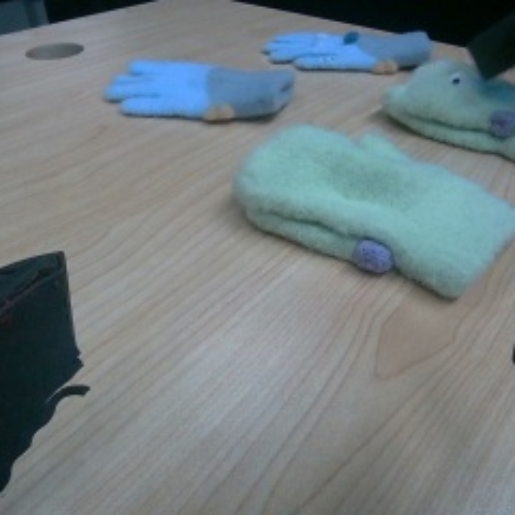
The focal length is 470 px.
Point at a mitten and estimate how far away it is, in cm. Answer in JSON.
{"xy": [335, 192], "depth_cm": 19.9}
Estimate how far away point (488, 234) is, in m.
0.182
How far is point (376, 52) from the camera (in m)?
0.373
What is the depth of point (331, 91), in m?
0.340
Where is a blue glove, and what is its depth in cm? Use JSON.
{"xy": [166, 89], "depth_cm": 31.9}
